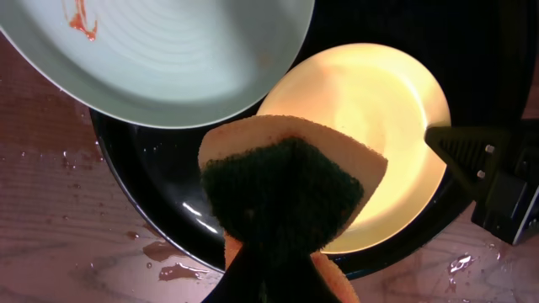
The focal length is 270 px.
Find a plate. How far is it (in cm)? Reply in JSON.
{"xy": [169, 63], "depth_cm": 18.8}
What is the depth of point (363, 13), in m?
0.220
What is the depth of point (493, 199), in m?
0.181
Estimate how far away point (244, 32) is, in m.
0.195
